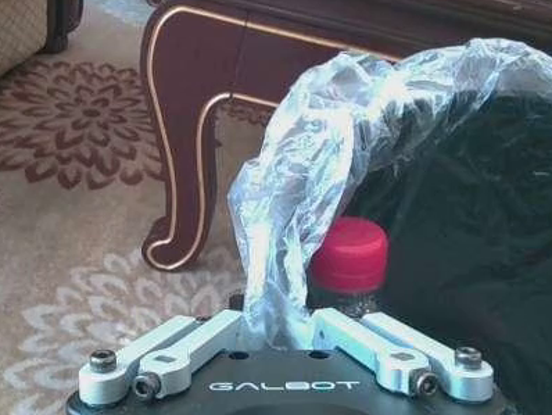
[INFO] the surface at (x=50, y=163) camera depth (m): 1.01
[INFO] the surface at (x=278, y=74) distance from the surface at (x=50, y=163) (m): 0.56
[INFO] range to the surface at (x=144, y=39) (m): 0.65
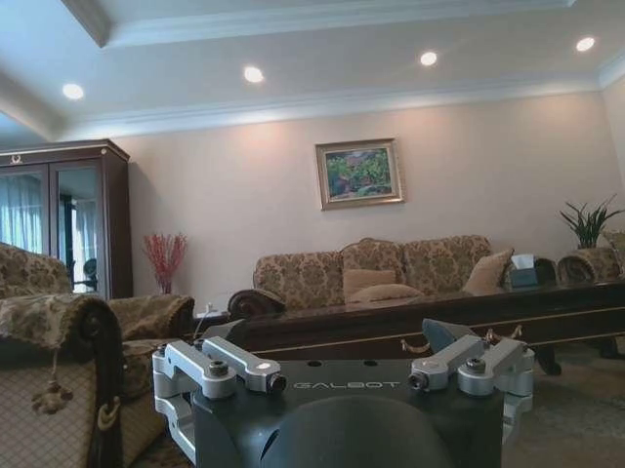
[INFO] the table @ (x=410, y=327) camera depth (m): 1.41
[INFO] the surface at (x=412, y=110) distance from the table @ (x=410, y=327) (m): 2.98
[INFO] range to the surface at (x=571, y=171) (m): 3.76
